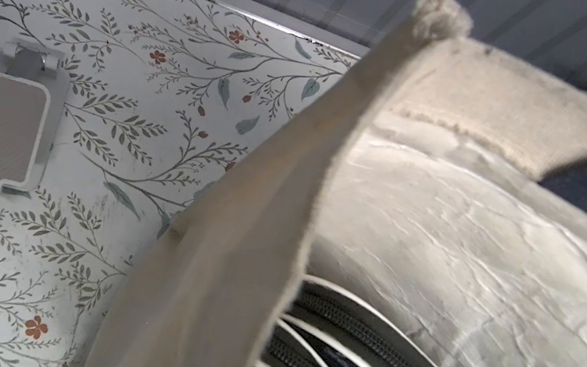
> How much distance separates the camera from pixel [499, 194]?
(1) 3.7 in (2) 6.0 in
(2) 6.0 in
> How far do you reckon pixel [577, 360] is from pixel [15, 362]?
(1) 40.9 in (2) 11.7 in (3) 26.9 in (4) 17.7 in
(2) 11.7 in
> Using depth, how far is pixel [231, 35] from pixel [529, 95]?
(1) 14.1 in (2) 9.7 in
(1) 14.1 in
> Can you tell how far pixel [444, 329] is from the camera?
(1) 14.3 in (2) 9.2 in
(2) 9.2 in
